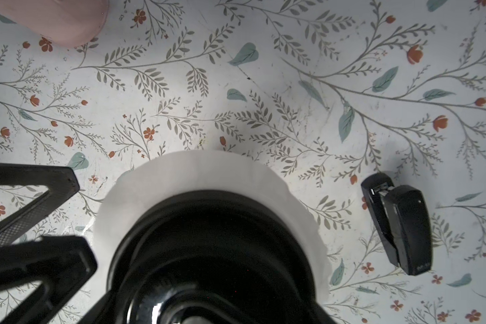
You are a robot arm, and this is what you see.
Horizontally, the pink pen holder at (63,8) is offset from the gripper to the left.
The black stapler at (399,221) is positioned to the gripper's right.
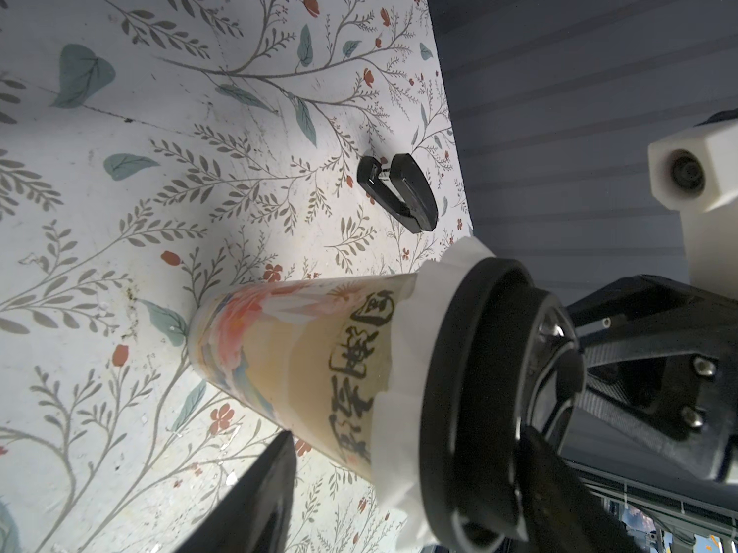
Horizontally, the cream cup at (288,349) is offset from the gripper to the left.
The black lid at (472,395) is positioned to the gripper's right.
